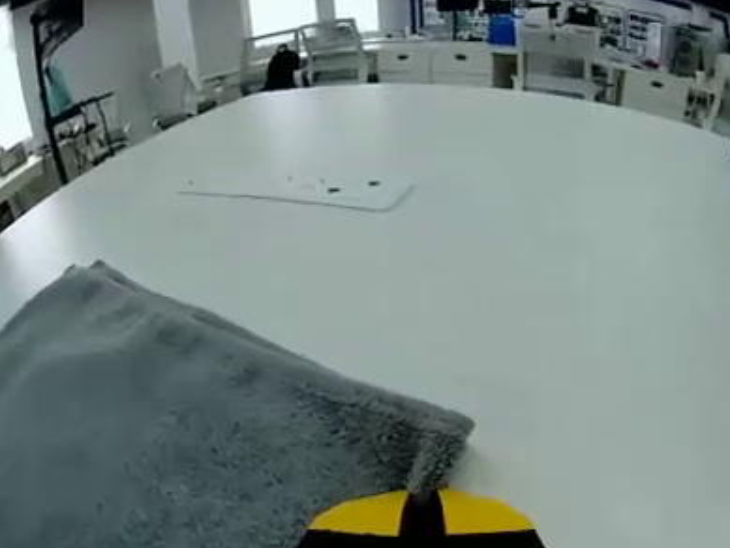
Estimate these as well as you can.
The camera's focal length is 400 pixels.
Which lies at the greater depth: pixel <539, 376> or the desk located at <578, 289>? The desk located at <578, 289>
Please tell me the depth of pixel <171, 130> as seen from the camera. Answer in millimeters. 796 mm
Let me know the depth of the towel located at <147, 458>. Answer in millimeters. 129 mm
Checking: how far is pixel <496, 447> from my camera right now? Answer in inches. 5.1 in
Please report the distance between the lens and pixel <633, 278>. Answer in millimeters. 197 mm
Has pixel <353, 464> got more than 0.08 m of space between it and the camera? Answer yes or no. Yes
